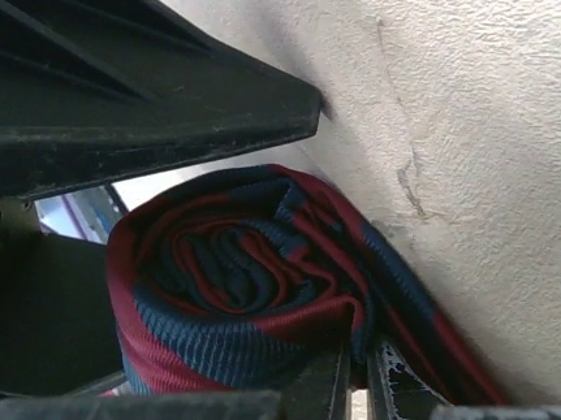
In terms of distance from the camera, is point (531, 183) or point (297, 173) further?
point (297, 173)

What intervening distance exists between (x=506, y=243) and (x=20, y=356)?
0.486 ft

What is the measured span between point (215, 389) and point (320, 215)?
0.047 m

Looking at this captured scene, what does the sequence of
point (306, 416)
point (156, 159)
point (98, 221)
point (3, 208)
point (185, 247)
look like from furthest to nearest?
point (98, 221) > point (3, 208) > point (185, 247) > point (156, 159) > point (306, 416)

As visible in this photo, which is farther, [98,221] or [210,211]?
[98,221]

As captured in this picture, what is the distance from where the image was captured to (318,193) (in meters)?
0.143

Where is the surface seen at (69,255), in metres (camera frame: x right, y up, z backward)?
(-0.070, -0.015, -0.204)

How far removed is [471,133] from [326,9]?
43 millimetres

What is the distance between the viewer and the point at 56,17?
0.414 feet

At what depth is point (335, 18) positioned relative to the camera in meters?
0.117

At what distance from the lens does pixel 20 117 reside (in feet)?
0.354

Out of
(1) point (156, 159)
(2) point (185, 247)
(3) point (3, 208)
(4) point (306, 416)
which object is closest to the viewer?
(4) point (306, 416)

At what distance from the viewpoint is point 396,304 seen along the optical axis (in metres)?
0.130

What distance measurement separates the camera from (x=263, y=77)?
0.422ft

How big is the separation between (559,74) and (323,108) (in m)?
0.067

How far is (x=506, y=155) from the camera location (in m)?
0.090

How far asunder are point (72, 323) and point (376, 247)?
0.107m

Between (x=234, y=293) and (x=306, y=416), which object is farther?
(x=234, y=293)

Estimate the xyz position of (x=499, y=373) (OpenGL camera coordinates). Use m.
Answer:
(0.048, -0.036, -0.118)

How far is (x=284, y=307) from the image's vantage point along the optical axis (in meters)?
0.128

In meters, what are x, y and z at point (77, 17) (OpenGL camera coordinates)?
(-0.043, 0.041, -0.127)

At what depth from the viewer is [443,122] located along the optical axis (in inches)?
3.98

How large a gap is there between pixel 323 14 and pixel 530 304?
73mm
